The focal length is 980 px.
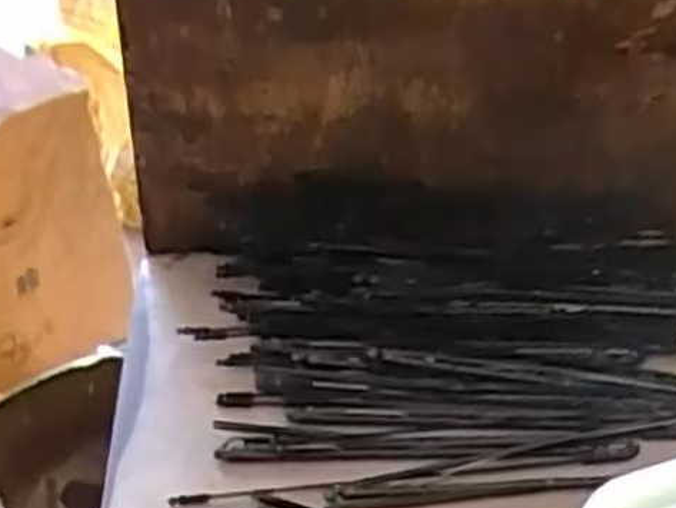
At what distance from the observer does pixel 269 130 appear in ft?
1.777

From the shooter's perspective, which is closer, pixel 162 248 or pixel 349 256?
pixel 349 256

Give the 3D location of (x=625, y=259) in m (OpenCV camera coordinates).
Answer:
(0.153, 0.003, 0.517)

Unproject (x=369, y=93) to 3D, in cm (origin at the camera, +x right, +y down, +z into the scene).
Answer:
(1.7, -8.7, 53.1)

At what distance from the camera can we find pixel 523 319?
0.481 metres

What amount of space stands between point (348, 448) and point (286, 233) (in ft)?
0.480

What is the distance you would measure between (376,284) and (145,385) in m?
0.124

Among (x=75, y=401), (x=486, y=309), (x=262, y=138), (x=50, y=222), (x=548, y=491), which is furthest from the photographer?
(x=50, y=222)

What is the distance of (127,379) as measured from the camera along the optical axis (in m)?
0.480

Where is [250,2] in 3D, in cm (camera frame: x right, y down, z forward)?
(-4.4, -12.8, 50.1)

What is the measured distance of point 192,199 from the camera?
1.814ft

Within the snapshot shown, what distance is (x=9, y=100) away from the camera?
1.113m

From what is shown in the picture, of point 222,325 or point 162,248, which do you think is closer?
point 222,325

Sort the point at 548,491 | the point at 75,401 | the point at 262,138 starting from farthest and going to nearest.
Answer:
the point at 75,401 > the point at 262,138 > the point at 548,491

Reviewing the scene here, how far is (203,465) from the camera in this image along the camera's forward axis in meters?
0.427

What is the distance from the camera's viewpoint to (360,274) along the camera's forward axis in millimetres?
498

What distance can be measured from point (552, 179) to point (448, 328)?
0.489 ft

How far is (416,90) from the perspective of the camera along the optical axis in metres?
0.526

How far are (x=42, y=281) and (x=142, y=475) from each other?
746mm

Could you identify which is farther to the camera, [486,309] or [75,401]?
[75,401]

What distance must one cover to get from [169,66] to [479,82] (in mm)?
165

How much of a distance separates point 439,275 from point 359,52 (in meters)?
0.124

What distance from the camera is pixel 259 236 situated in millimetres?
537
